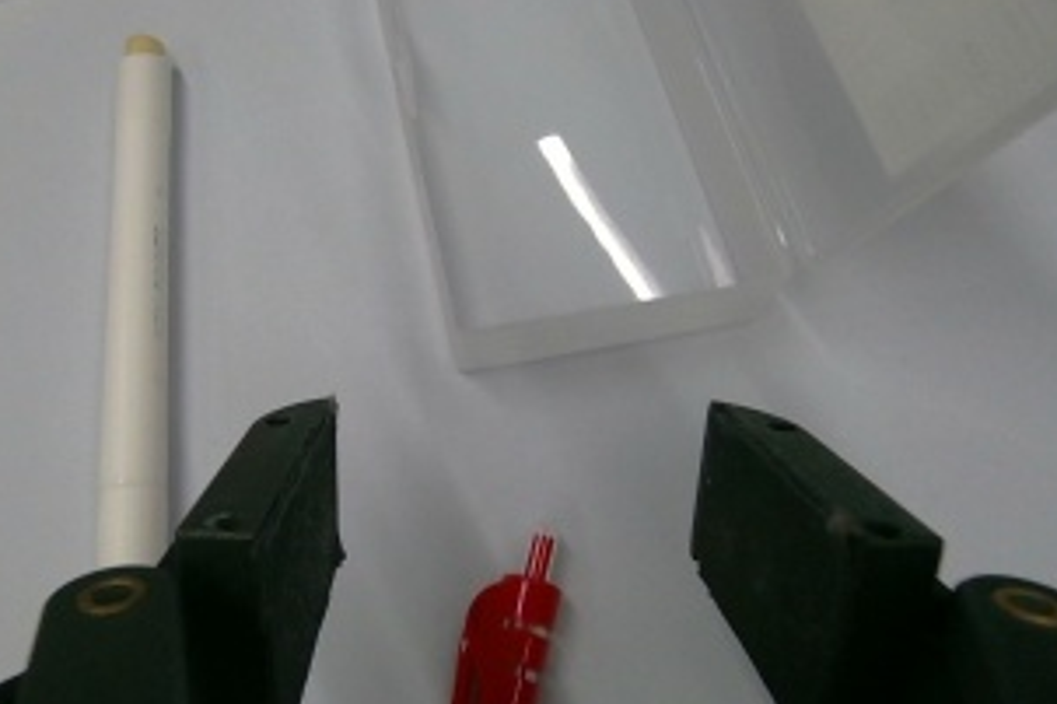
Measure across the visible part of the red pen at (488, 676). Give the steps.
Real size ≈ 1.5 cm
Edge pixels: (457, 669), (539, 688)
Size in pixels = sqrt((539 - 457)^2 + (688 - 669)^2) = 84 px
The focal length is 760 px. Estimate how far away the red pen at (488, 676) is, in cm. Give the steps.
Distance from the camera = focal length * real size / size in pixels = 760 * 1.5 / 84 = 13.6 cm
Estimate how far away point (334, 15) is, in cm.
20.6
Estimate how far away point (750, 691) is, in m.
0.141
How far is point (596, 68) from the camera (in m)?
0.197
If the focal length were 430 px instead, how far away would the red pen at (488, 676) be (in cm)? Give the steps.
Distance from the camera = focal length * real size / size in pixels = 430 * 1.5 / 84 = 7.7 cm
